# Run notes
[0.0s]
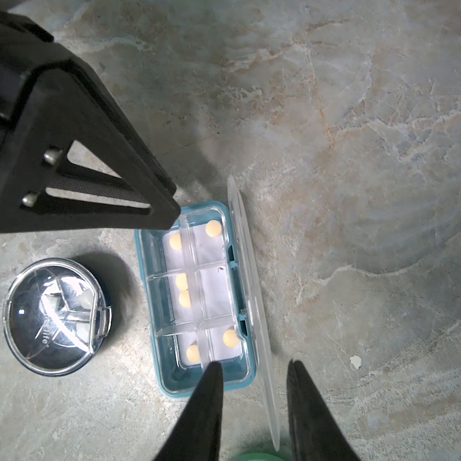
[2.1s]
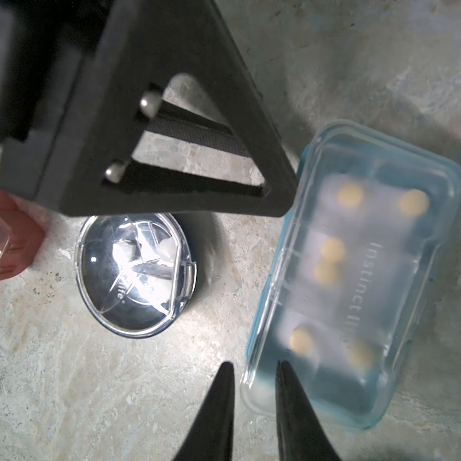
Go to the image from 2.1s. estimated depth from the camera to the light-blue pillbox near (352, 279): 12 cm
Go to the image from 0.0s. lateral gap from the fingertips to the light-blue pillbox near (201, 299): Left by 4 cm
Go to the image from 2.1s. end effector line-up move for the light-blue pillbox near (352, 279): Right by 5 cm / up by 1 cm
